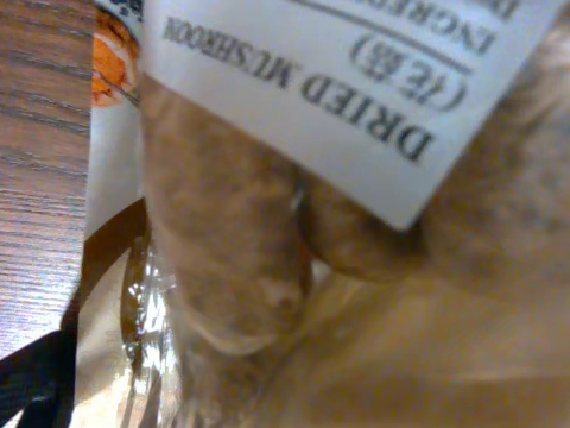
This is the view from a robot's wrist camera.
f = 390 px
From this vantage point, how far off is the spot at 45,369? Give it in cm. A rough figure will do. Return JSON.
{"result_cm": 9}
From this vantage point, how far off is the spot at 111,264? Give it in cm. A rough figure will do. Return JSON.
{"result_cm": 10}
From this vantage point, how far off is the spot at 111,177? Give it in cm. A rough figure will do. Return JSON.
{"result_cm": 9}
